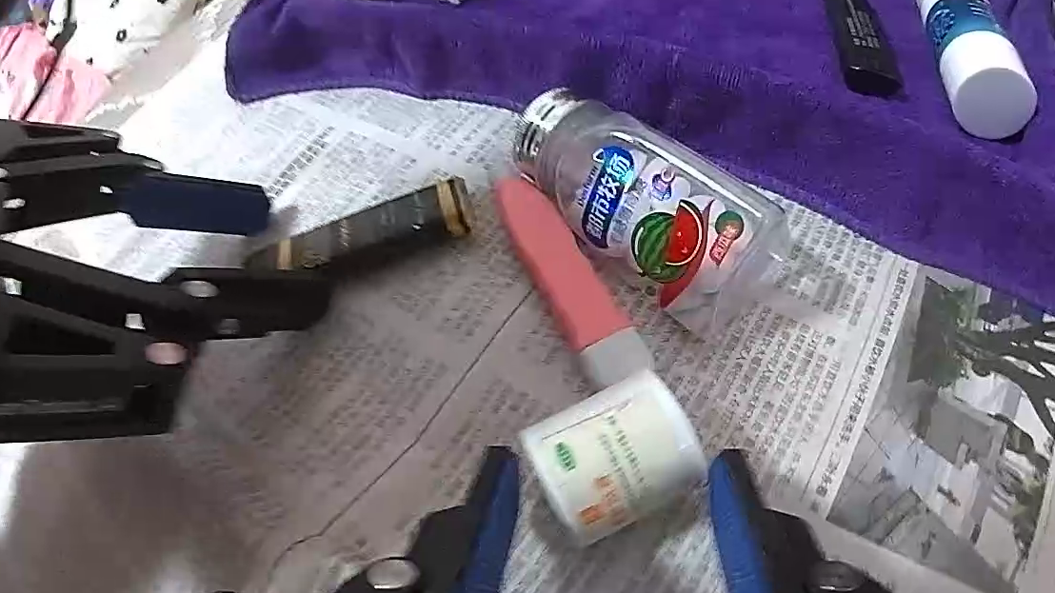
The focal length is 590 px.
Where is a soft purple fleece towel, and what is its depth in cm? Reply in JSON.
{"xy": [685, 17], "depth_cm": 23.1}
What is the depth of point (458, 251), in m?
0.174
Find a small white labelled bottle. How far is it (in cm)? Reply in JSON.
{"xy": [991, 95], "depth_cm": 17.3}
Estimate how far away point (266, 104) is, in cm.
22.4
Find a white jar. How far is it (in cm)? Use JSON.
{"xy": [621, 456], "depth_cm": 11.3}
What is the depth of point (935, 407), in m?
0.143
